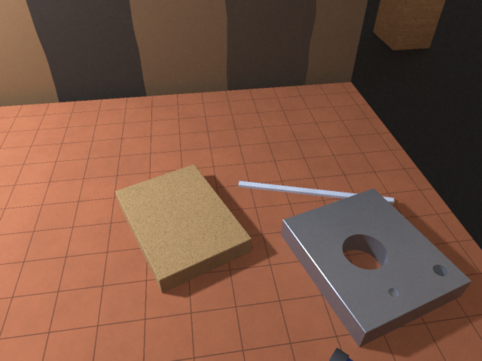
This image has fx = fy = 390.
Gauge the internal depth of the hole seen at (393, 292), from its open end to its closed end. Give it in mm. 3 millimeters
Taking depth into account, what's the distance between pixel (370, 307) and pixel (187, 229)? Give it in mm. 241 millimeters
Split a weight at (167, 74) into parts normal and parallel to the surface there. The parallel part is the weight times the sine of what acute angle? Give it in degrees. 90 degrees
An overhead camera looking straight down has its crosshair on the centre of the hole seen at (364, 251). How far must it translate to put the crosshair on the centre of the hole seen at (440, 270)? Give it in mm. 87 millimeters
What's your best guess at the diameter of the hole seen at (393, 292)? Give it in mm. 11 millimeters
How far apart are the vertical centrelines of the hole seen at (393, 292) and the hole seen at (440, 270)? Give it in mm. 71 millimeters
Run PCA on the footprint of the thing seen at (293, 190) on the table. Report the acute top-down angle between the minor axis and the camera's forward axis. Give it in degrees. 9 degrees
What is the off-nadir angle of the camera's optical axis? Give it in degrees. 49 degrees
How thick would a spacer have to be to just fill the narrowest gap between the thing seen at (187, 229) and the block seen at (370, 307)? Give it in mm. 50 millimeters
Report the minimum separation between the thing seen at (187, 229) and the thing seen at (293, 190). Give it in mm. 49 millimeters
